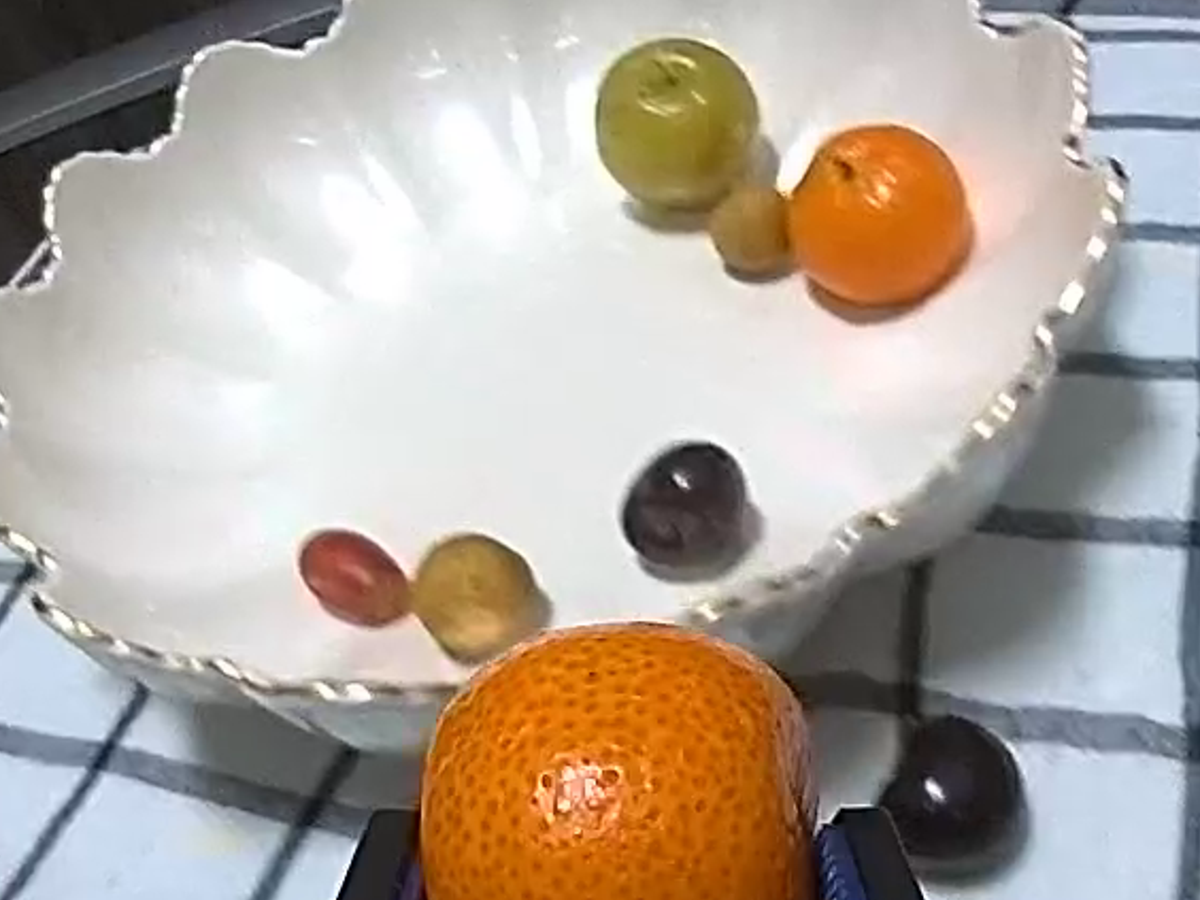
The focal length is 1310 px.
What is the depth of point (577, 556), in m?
0.297
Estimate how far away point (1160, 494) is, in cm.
27.7
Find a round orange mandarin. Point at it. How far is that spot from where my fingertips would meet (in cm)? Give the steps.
Where the fingertips would meet: pixel (635, 855), depth ≈ 12.9 cm
Round orange mandarin: pixel (618, 850), depth ≈ 10.3 cm
Ahead = object depth − fingertip depth = 10.3 − 12.9 = -2.6 cm
Right of the fingertips ≈ -0.2 cm
Down from the fingertips ≈ -0.8 cm
Straight-line distance = √(ahead² + right² + down²) = √((-2.6)² + (-0.2)² + (-0.8)²) = 2.7 cm
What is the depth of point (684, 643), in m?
0.118
